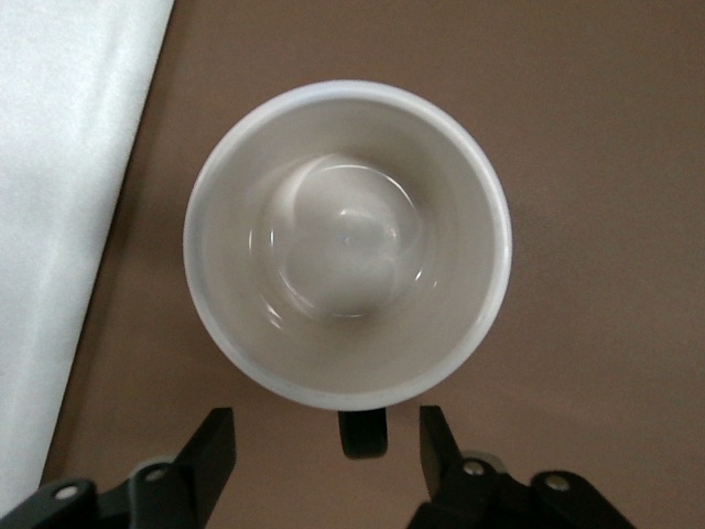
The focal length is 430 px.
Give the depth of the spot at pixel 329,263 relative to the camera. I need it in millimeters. 205 mm.
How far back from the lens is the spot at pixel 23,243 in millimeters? 207 mm.
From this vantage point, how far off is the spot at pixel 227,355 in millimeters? 126 mm.
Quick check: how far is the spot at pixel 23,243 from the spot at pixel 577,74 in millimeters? 281 mm.
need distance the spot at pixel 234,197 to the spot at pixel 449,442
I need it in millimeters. 110 mm.
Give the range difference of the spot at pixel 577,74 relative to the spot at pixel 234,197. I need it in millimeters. 47 mm.
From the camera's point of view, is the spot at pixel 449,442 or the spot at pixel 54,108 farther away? The spot at pixel 54,108.
